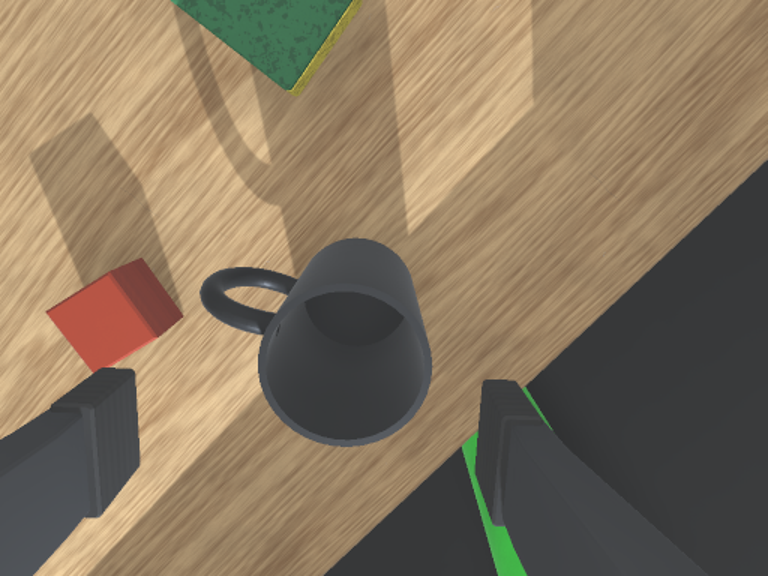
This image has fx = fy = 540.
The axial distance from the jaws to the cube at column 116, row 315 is 6.5 in.
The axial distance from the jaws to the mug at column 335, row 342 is 7.8 in.
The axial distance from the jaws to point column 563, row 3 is 7.8 in.
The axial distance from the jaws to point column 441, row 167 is 7.9 in.
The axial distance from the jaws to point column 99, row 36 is 7.9 in.
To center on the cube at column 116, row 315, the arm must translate left.
